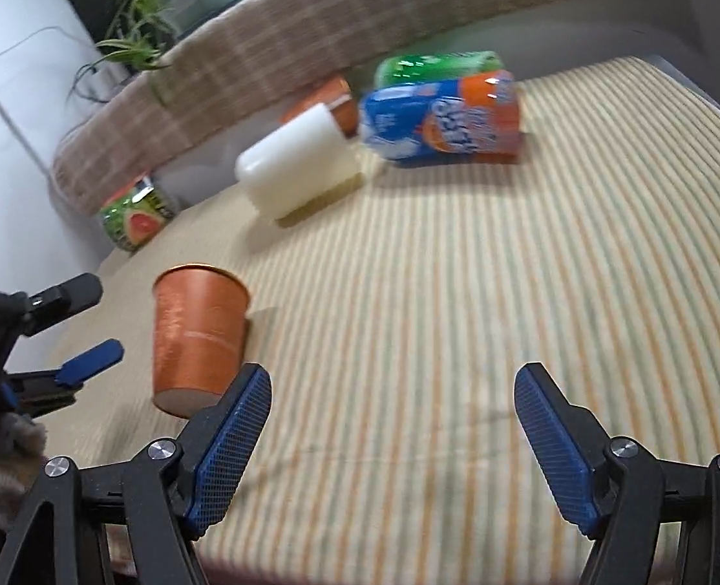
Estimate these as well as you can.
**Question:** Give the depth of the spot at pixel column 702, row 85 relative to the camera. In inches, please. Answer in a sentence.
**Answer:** Measured from the camera, the spot at pixel column 702, row 85 is 13 inches away.

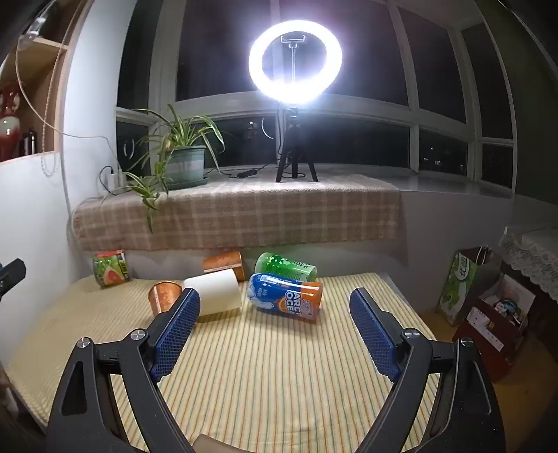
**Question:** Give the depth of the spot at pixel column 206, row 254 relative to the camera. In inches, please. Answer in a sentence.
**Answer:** Measured from the camera, the spot at pixel column 206, row 254 is 19 inches away.

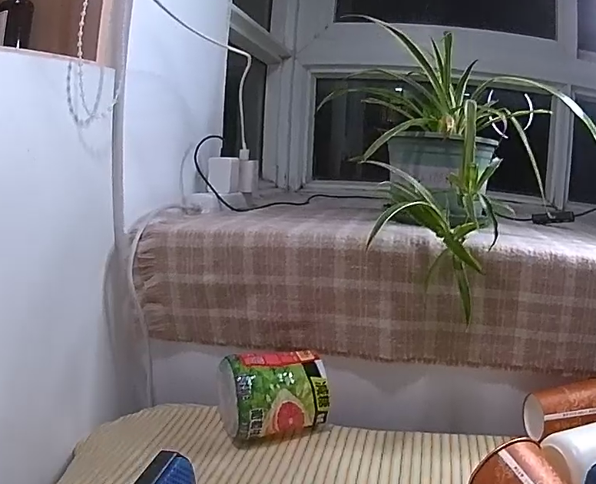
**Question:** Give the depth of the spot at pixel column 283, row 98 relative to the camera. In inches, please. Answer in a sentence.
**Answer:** Measured from the camera, the spot at pixel column 283, row 98 is 47 inches away.

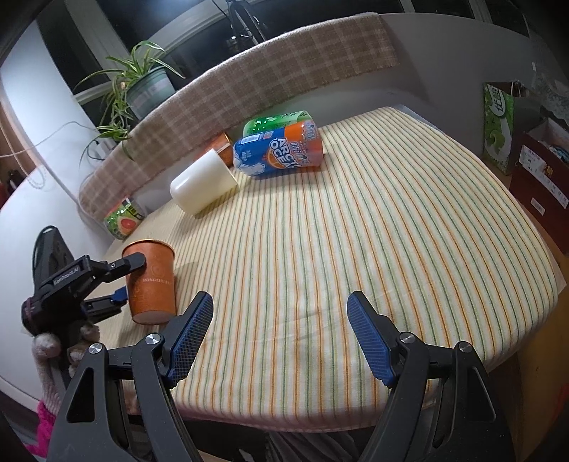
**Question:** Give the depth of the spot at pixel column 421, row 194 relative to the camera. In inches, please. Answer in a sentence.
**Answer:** Measured from the camera, the spot at pixel column 421, row 194 is 7 inches away.

